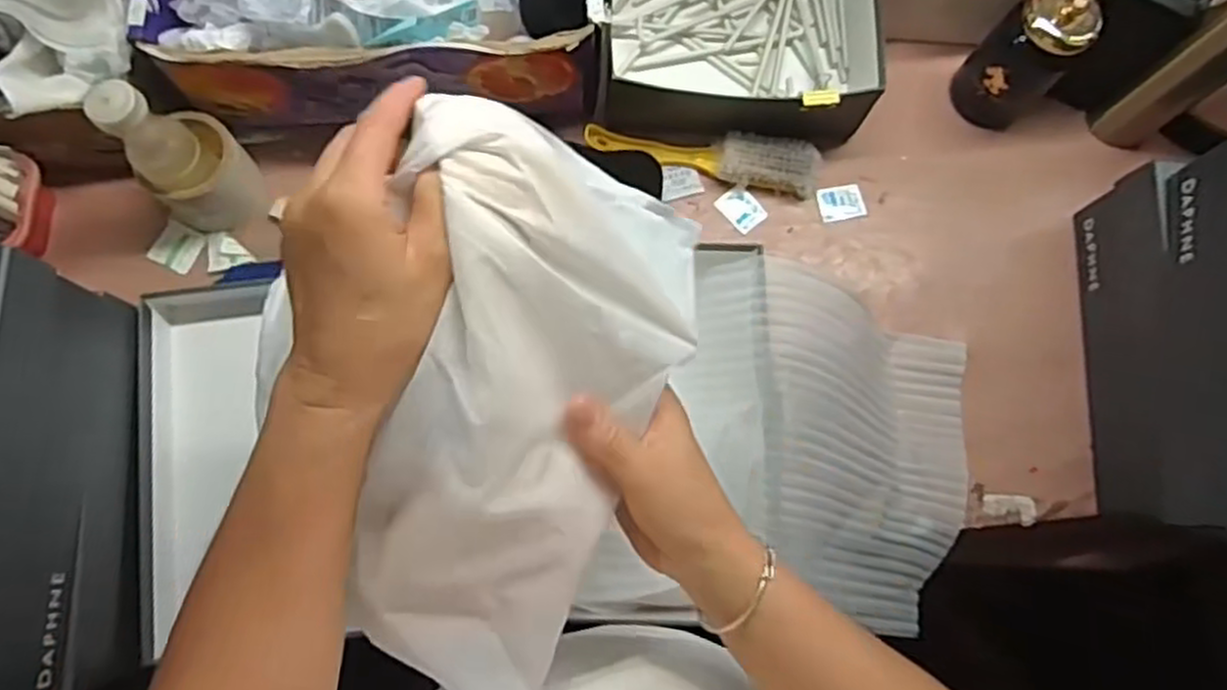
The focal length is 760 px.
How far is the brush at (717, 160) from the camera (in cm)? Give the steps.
Edge pixels: (586, 126), (817, 173)
True size across the view ≈ 23.5 cm
Apparent size = sqrt((817 - 586)^2 + (173 - 126)^2) = 236 px
Depth = focal length * true size / apparent size = 760 * 23.5 / 236 = 75.7 cm
